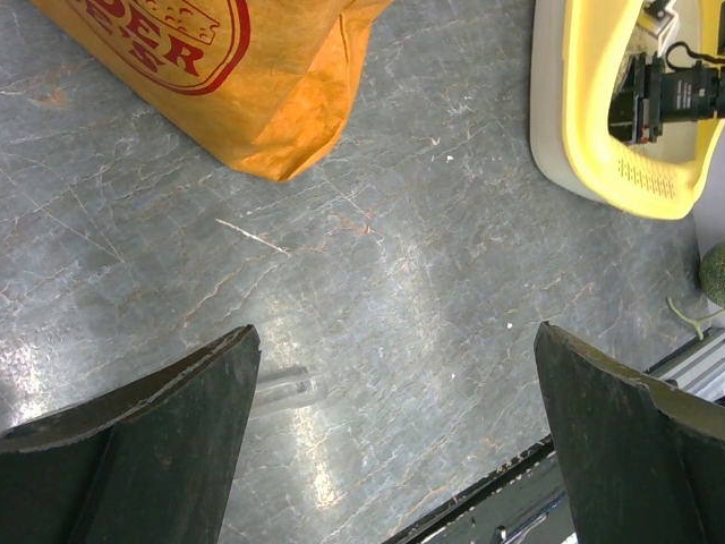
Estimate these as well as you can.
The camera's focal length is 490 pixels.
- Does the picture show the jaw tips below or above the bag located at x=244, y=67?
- Below.
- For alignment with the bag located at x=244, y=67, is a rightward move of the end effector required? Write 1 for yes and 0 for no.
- 0
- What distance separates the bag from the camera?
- 27.4 cm.
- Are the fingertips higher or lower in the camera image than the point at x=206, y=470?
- Higher.
